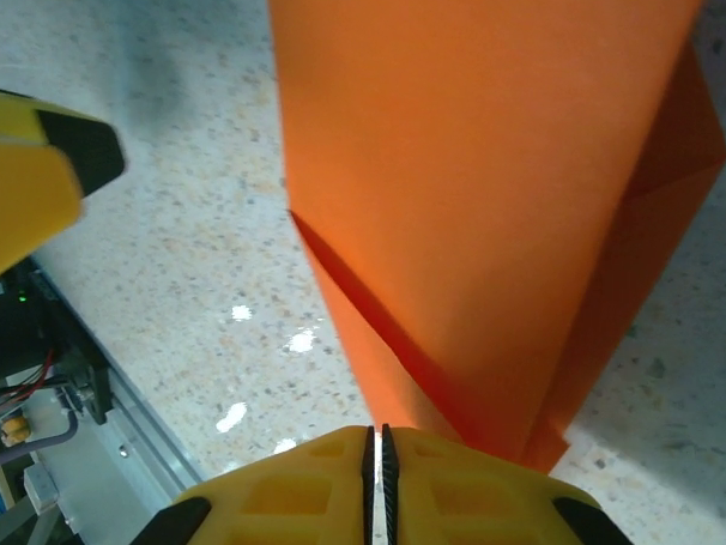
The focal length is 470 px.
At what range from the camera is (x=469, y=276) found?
3.80 inches

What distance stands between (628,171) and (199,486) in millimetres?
79

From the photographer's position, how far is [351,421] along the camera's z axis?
0.491 feet

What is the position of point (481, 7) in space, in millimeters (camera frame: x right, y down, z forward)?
(20, -45, 79)

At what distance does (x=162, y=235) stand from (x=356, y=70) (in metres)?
0.137

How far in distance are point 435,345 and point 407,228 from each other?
0.028 metres

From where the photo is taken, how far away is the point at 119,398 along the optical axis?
0.331m

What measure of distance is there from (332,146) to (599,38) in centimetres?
6.4

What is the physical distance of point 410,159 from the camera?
0.324ft

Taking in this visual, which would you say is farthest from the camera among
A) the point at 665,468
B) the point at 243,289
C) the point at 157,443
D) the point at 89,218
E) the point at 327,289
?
the point at 157,443

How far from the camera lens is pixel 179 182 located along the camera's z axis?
0.182 metres

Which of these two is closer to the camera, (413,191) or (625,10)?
(625,10)

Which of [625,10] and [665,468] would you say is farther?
[665,468]

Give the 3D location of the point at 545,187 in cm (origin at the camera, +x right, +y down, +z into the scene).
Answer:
(3.1, -1.5, 8.0)

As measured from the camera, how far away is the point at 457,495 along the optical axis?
0.069 metres

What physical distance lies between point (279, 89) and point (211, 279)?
0.288 ft

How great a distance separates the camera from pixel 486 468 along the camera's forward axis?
7.0 centimetres

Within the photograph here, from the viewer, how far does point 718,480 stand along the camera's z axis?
81mm

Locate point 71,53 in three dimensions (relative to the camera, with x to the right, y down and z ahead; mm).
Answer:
(-133, -100, 215)

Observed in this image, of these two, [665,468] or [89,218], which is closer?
[665,468]

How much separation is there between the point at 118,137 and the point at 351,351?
0.324 feet

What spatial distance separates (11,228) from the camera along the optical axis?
86 mm

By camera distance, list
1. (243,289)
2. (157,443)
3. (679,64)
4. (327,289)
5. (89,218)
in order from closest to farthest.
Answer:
(679,64) → (327,289) → (243,289) → (89,218) → (157,443)
